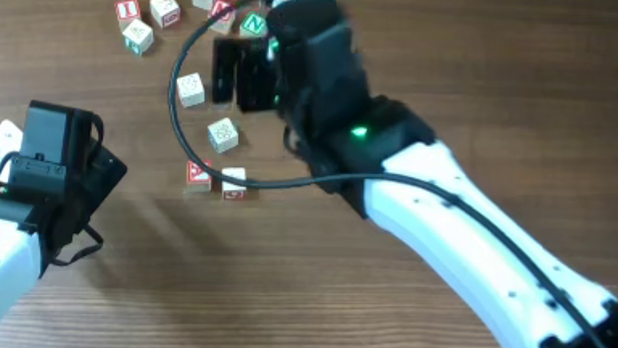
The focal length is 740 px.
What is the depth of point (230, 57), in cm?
69.5
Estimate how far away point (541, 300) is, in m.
0.445
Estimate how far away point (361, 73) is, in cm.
57.6
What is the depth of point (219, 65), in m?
0.697
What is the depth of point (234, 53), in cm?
69.4
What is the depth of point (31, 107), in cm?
63.2
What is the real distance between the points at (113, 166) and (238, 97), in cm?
16.3
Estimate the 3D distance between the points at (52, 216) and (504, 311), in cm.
34.9
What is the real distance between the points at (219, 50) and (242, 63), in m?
0.027
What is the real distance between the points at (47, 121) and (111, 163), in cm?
15.6
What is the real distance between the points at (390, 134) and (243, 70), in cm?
18.7
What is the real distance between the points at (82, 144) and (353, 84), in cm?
24.5
